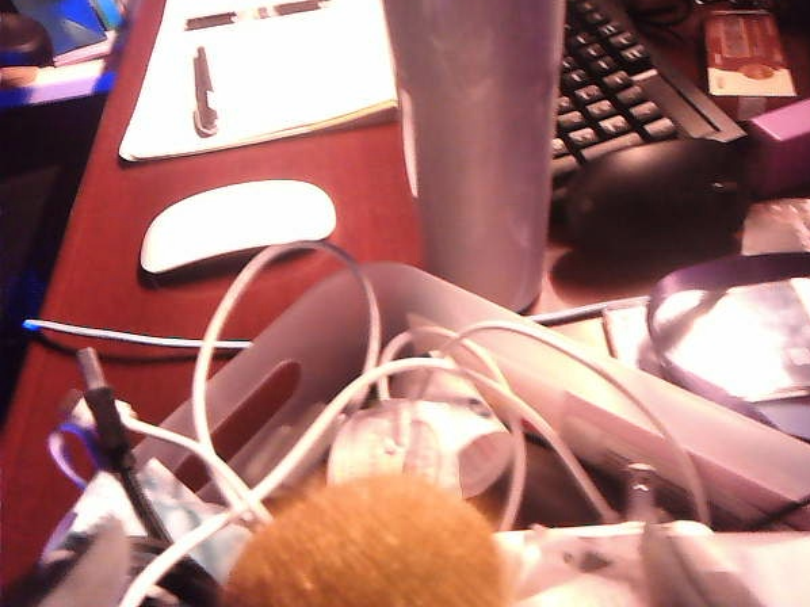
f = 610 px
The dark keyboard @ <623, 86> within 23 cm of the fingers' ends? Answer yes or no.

No

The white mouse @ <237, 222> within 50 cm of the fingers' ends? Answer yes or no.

Yes

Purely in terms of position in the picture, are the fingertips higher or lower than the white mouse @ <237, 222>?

Lower

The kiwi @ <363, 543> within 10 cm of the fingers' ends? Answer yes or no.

Yes

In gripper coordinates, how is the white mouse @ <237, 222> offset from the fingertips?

12.0 cm to the left, 8.4 cm down, 27.2 cm forward

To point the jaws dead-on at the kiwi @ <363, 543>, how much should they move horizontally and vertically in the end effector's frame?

0.8 cm to the left, 3.3 cm down

